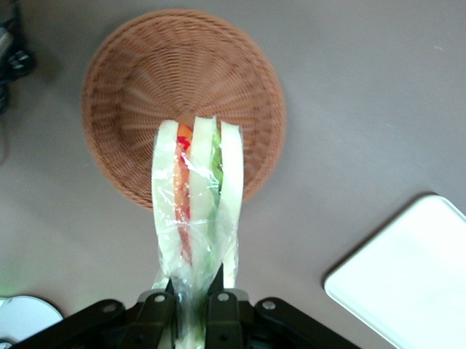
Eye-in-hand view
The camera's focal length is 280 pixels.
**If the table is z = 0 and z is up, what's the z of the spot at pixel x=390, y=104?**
Its height is 0.0cm.

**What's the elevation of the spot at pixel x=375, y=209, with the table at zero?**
It's 0.0cm up.

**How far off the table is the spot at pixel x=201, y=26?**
Its height is 4.5cm.

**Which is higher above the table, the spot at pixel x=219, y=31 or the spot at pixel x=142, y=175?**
It's the spot at pixel x=219, y=31.

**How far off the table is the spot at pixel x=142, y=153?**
Its height is 1.6cm.

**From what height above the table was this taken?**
It's 45.4cm up.

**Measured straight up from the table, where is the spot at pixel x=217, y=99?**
It's 1.6cm up.

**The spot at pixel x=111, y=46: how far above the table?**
Its height is 5.2cm.

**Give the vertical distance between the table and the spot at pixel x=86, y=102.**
Its height is 4.9cm.

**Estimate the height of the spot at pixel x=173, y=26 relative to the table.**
It's 4.2cm up.

